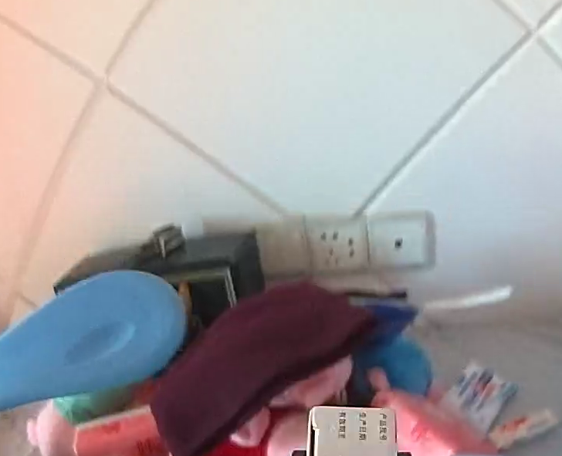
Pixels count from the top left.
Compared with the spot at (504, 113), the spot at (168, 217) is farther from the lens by 12.4 cm.
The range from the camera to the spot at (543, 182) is 57.8 cm.
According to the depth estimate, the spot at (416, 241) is 63.2 cm from the camera.
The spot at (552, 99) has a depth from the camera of 54.4 cm.
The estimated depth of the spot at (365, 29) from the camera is 56.6 cm.
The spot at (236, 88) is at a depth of 61.7 cm.
